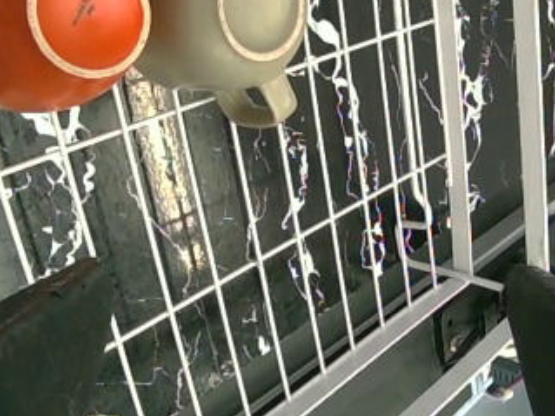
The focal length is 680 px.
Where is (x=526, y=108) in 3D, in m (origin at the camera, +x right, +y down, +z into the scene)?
(0.139, -0.055, 0.369)

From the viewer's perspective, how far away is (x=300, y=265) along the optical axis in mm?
417

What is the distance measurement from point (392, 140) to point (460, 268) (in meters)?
0.10

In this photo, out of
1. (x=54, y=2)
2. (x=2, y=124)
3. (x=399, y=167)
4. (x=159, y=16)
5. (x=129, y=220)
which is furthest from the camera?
(x=399, y=167)

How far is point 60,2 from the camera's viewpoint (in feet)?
0.63

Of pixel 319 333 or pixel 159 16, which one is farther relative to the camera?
pixel 319 333

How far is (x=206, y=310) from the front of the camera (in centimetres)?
37.6

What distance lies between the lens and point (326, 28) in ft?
1.30

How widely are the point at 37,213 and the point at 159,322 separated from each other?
0.09 metres

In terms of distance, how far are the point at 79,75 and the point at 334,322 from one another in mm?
289

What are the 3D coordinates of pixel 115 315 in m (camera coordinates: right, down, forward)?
(-0.078, 0.052, 0.339)

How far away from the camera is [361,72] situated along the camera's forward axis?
0.42 metres

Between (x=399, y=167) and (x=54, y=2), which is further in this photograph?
(x=399, y=167)

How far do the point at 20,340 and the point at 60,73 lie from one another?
0.12m

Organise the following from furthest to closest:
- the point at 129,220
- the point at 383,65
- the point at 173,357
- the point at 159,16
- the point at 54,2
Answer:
the point at 383,65, the point at 173,357, the point at 129,220, the point at 159,16, the point at 54,2

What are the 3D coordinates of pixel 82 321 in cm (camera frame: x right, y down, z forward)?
(-3.6, 2.1, 13.0)

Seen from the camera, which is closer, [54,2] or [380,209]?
[54,2]

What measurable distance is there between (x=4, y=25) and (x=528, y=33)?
26.6cm

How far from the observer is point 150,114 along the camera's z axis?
332 millimetres

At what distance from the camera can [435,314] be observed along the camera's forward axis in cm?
51.9

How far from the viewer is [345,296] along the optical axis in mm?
444

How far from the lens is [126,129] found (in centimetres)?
32.1

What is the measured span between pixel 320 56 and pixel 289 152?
6.0 centimetres
